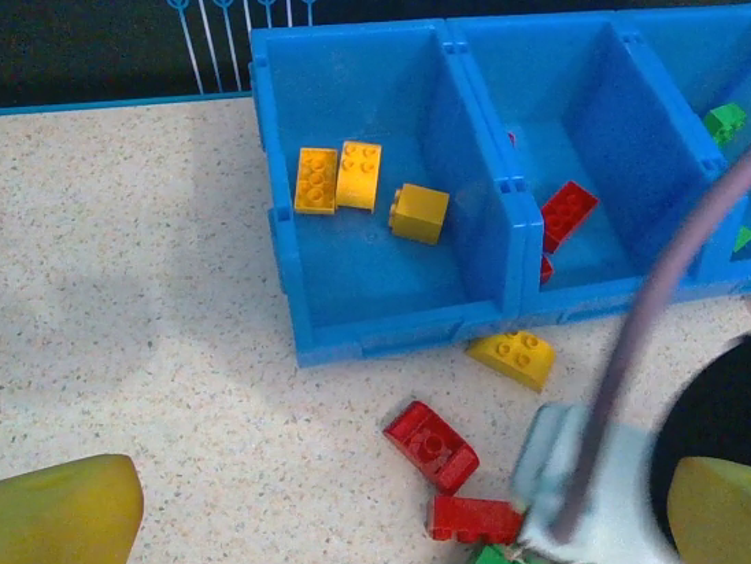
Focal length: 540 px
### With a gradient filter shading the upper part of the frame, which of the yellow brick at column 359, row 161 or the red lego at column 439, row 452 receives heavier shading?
the yellow brick

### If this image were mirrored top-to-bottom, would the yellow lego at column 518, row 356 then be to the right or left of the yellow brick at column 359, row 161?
right

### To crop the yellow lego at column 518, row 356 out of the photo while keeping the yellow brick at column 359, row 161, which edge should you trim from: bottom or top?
bottom

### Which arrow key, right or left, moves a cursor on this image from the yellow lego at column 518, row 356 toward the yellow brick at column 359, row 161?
left

